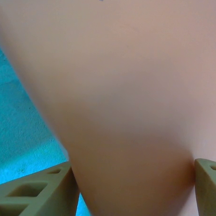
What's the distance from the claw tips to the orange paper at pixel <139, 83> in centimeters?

4.3

